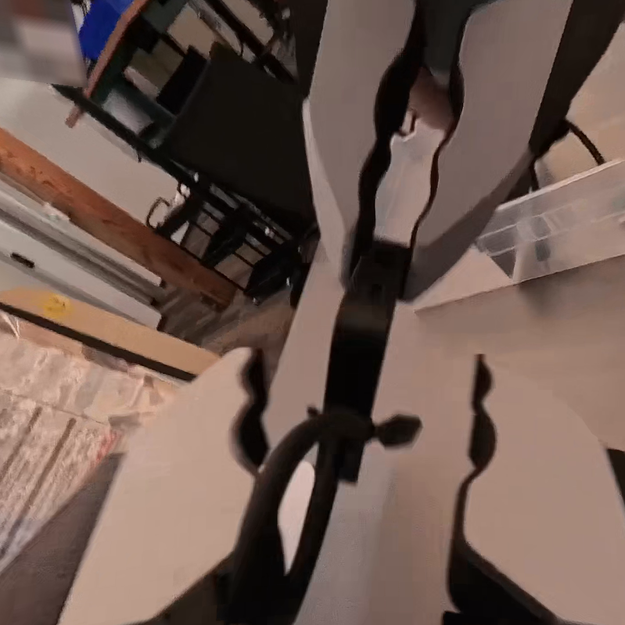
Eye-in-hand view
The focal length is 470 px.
the surface at (566, 153) camera depth ... 50 cm
the surface at (585, 507) depth estimate ... 7 cm
how much farther the surface at (527, 371) is than the surface at (335, 119) ... 23 cm
the surface at (200, 608) depth ... 6 cm
the surface at (410, 273) distance to camera ... 14 cm
distance from camera to the surface at (295, 97) ... 128 cm
Euclidean the surface at (335, 119)–the surface at (410, 273) ... 5 cm
